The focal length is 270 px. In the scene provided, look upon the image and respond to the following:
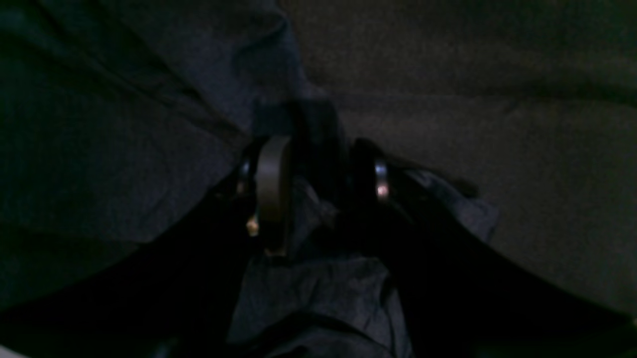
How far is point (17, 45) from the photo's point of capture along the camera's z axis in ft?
0.38

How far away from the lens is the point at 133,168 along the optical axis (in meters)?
0.14

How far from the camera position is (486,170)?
0.16 metres

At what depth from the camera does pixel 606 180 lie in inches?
6.86

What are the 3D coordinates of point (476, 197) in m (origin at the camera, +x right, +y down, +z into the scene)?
(0.095, 0.011, 0.166)

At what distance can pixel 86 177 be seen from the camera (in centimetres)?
13.5

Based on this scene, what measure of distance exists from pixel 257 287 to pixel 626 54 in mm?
251

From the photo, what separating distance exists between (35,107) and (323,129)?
0.13 metres

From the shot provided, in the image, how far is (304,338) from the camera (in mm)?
179

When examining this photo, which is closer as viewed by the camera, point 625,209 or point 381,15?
point 381,15

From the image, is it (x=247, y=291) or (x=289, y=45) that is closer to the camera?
(x=289, y=45)

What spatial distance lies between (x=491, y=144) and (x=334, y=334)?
154 mm

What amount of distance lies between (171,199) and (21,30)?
94 mm

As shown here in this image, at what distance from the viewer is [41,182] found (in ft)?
0.44

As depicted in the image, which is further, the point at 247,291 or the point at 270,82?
the point at 247,291

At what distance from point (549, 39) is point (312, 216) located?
6.00 inches

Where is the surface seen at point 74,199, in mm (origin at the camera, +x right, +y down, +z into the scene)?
(-125, 10, 138)

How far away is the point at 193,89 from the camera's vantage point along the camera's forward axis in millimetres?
119

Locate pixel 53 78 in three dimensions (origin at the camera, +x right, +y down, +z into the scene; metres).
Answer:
(-0.119, -0.045, 0.120)

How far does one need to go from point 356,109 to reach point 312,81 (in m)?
0.03

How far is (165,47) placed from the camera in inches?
4.71
